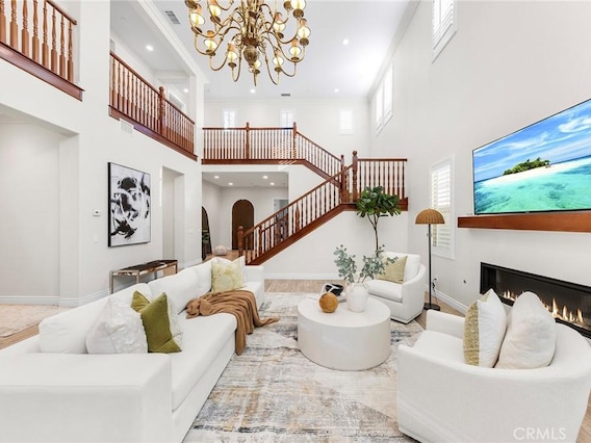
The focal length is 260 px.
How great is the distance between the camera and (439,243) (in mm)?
4367

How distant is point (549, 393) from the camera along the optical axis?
113cm

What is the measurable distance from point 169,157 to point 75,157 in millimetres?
2384

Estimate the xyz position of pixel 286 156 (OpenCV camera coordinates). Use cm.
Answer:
(-24, -197, 798)

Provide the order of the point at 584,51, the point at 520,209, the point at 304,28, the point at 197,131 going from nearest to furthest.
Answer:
the point at 584,51 → the point at 520,209 → the point at 304,28 → the point at 197,131

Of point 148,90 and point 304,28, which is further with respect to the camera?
point 148,90

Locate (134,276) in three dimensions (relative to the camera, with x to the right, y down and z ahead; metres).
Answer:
(-2.87, 0.98, 4.87)

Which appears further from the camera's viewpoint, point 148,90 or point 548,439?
point 148,90

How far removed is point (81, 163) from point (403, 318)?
496 cm

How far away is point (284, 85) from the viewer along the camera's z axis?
855cm

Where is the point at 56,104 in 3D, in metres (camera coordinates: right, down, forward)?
(-3.09, -1.52, 3.57)

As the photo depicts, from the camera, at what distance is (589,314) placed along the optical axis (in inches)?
77.0

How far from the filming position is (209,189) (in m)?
10.5

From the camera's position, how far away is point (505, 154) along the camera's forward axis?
2673 mm

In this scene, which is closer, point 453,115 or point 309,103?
point 453,115

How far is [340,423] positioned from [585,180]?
97.6 inches

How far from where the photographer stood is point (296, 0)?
9.02 feet

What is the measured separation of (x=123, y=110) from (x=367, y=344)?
5414 millimetres

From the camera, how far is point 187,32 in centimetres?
615

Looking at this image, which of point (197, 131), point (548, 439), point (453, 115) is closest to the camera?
point (548, 439)

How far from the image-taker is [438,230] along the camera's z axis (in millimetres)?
4409

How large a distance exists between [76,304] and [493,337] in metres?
4.90

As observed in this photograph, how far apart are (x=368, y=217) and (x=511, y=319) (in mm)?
4423
